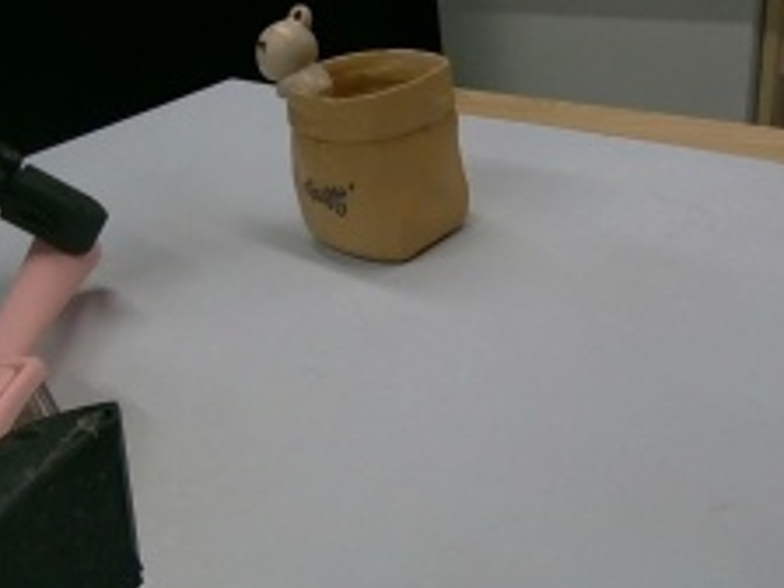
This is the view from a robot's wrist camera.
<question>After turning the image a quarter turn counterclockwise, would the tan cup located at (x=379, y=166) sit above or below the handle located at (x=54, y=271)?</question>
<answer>Above</answer>
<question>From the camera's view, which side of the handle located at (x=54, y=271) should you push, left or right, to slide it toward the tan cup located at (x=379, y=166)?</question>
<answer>Left</answer>
